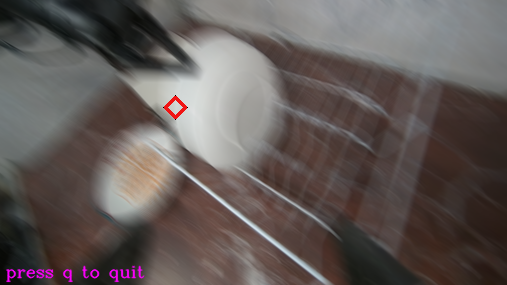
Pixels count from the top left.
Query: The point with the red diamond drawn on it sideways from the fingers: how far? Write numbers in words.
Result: Left: nine centimetres.
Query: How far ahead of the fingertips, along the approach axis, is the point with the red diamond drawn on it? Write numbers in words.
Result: Nineteen centimetres.
